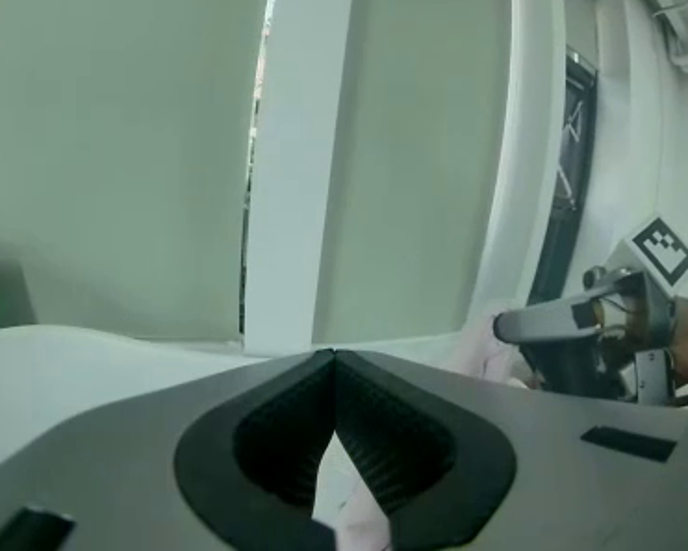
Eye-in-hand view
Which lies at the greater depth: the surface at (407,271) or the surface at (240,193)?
the surface at (407,271)
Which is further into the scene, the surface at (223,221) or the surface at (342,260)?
the surface at (342,260)
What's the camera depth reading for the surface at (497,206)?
46 in
